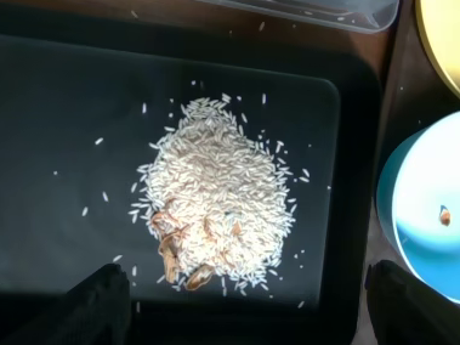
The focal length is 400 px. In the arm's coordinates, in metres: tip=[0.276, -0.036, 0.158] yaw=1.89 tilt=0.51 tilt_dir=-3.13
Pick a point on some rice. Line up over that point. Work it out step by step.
Rice: pixel (215, 177)
Spot straight below the gripper: (201, 203)
Error right in the picture ≈ 0.007 m
Error up in the picture ≈ 0.016 m
Picture right, in the arm's axes = (cos(yaw), sin(yaw)) = (cos(1.89), sin(1.89)) = (-0.314, 0.949)
Picture up, in the arm's axes = (-sin(yaw), cos(yaw)) = (-0.949, -0.314)
Move = error right * picture right + error up * picture up = 0.007 * (-0.314, 0.949) + 0.016 * (-0.949, -0.314) = (-0.017, 0.002) m
Target = tip + move = (0.276, -0.036) + (-0.017, 0.002) = (0.259, -0.034) m
Distance to move = sqrt((-0.017)^2 + 0.002^2) = 0.017 m
Lined up before moving (within 0.02 m)? 0.017 < 0.02, so yes
